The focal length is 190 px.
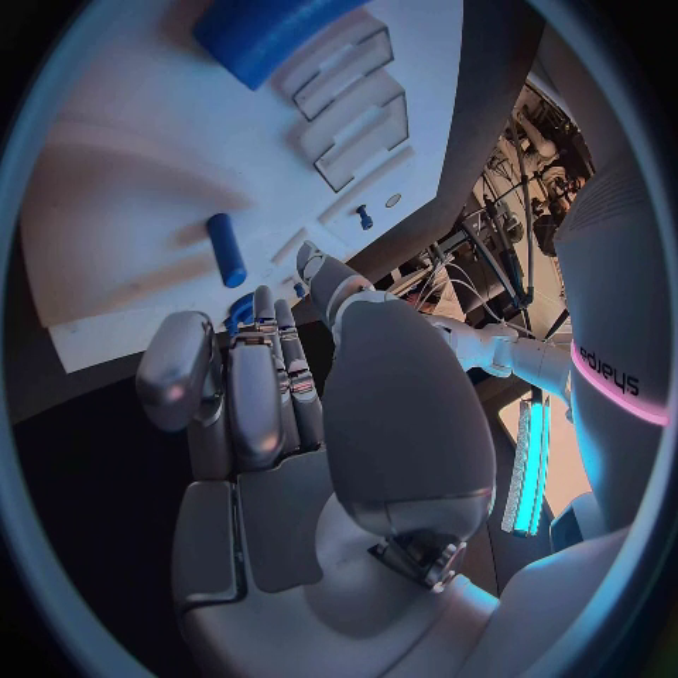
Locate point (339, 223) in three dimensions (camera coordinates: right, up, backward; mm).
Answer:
(7, 105, -203)

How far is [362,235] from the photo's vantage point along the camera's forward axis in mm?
265

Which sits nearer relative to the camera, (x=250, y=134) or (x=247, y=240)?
(x=250, y=134)

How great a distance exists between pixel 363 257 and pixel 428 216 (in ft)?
0.529

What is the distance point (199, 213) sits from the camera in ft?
0.321

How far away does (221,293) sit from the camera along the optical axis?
0.195 meters

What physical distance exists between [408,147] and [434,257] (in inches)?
52.39

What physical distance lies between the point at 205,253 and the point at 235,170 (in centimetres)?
6.8

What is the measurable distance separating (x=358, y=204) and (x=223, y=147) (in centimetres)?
14.3

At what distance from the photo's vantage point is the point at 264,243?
17.1 cm

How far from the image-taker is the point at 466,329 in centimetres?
36.4

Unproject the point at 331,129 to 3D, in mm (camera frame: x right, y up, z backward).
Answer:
(-2, 96, -84)

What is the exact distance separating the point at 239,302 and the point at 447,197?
0.398 m

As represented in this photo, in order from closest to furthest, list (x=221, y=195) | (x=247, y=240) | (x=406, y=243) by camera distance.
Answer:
(x=221, y=195), (x=247, y=240), (x=406, y=243)

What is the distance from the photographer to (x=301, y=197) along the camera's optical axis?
0.471 feet

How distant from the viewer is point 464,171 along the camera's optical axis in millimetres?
223

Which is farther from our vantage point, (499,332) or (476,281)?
(476,281)

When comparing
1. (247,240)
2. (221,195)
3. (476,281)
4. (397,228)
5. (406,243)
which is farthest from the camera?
(476,281)

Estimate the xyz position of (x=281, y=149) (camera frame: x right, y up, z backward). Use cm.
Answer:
(-3.3, 9.6, -9.5)

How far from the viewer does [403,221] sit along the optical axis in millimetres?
305

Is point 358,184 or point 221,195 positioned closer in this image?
point 221,195

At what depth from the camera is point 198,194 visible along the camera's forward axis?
8.6 cm

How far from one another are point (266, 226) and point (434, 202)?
0.309 m
